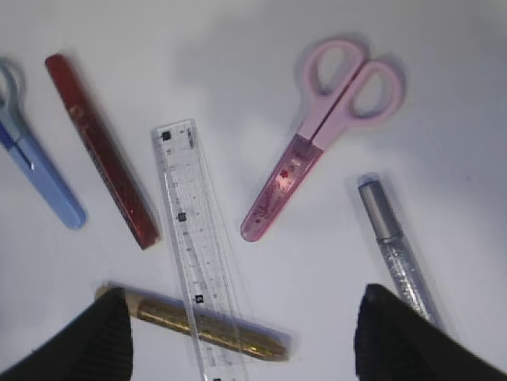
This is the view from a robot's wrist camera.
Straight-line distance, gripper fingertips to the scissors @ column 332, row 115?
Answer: Roughly 5.8 in
